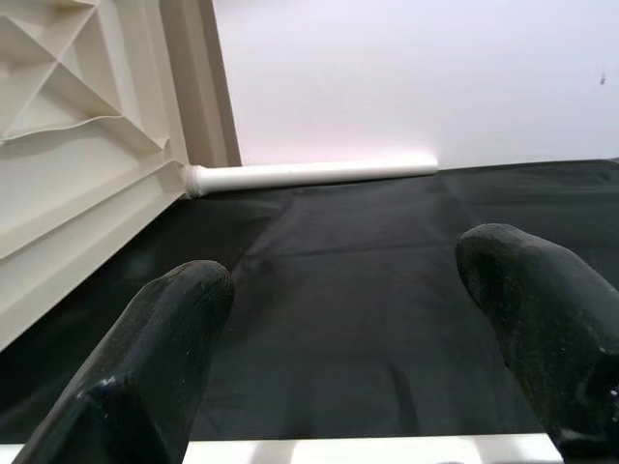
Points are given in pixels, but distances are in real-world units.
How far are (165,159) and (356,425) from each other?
43.0cm

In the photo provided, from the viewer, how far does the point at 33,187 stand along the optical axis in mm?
276

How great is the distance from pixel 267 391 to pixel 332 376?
0.037m

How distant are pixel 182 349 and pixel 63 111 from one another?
12.58 inches

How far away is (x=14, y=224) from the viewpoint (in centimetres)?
25.7

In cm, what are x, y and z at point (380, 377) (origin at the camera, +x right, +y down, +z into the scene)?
(3.9, 8.3, 21.6)

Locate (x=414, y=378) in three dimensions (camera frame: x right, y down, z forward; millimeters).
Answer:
(58, 83, 215)

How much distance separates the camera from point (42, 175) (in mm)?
286

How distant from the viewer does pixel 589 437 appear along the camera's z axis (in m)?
0.062

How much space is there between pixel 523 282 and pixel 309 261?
1.051ft

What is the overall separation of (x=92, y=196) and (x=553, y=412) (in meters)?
0.365

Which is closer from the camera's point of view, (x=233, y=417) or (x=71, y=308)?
(x=233, y=417)

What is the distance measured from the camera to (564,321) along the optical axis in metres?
0.064

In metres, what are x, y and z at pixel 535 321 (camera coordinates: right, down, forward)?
(0.041, 0.017, 0.071)

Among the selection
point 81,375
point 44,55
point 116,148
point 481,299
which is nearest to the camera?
point 81,375

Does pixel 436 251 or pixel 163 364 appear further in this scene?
pixel 436 251

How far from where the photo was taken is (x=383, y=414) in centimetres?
19.0

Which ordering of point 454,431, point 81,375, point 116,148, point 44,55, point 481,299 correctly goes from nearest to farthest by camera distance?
point 81,375, point 481,299, point 454,431, point 44,55, point 116,148

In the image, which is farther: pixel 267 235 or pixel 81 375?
pixel 267 235

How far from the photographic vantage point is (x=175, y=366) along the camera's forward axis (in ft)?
0.226

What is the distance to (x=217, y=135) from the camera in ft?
1.938

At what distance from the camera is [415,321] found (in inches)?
10.71

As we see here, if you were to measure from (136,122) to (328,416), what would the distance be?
391mm
